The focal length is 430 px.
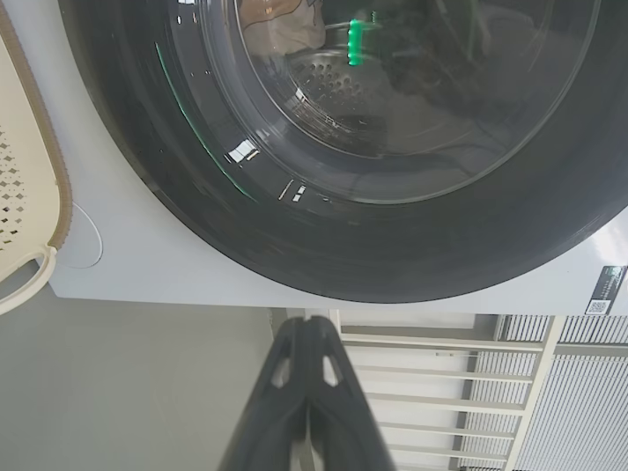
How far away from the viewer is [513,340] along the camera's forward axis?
59.94 inches

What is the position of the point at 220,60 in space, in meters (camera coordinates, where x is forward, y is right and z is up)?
(0.373, -0.081, 0.151)

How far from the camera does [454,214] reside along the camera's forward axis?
36.0 centimetres

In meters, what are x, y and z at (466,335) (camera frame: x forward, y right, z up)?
(1.556, 0.563, -0.374)

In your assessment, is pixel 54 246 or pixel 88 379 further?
pixel 88 379

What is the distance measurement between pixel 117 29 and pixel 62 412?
51.1cm

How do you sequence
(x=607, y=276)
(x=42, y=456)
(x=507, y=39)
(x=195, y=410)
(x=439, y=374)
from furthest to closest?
1. (x=439, y=374)
2. (x=195, y=410)
3. (x=42, y=456)
4. (x=607, y=276)
5. (x=507, y=39)

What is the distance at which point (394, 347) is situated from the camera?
5.290ft

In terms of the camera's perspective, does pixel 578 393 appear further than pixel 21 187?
Yes

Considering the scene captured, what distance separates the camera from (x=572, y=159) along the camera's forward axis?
1.047 ft

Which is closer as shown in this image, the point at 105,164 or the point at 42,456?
the point at 105,164

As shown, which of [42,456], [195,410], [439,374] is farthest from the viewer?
[439,374]

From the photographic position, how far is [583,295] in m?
0.411

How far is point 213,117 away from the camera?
0.358 meters

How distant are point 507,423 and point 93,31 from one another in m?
1.995

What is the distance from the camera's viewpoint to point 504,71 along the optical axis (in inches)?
13.19

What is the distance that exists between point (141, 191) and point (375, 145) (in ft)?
0.769

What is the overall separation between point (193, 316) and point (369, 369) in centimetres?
93.2

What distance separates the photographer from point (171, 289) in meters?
0.498

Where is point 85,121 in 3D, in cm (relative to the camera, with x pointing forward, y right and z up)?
(39.6, -21.0, 10.5)

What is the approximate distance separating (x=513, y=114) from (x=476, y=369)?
148.9 cm

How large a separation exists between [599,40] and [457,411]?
174.1cm

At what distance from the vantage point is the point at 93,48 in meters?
0.316
